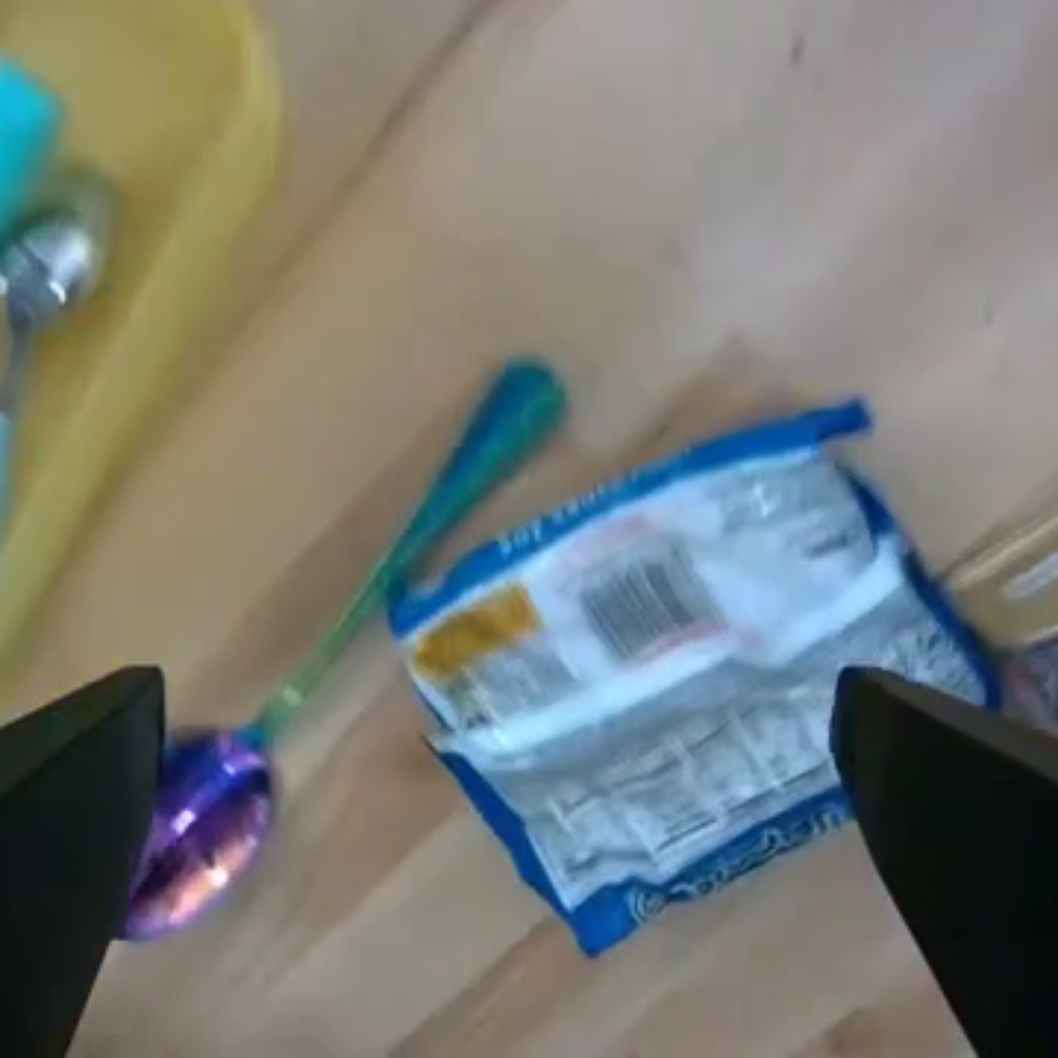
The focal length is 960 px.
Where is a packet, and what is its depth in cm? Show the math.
Location: (630, 645)
Edges: (464, 790), (910, 551)
Size in pixels = √((910 - 464)² + (790 - 551)²) = 506 px
Actual size ≈ 13.0 cm
Depth = focal length × actual size / size in pixels = 960 × 13.0 / 506 = 24.7 cm
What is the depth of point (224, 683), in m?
0.28
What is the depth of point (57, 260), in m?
0.24
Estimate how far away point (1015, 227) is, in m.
0.23
